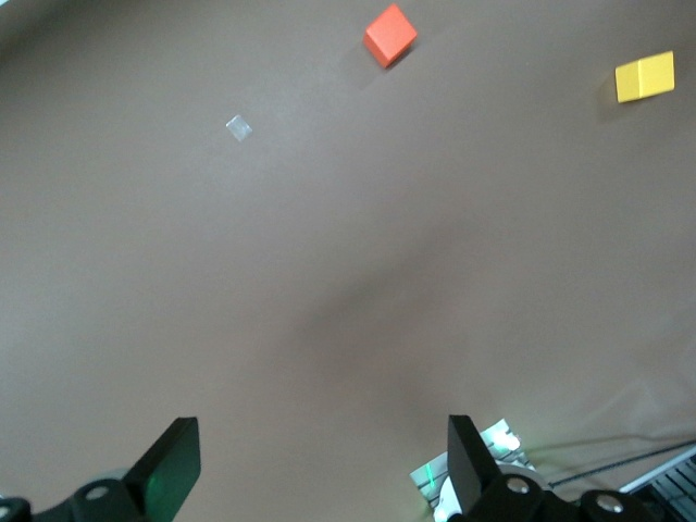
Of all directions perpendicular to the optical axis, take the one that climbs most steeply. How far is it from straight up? 77°
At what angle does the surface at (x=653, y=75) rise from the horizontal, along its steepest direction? 2°
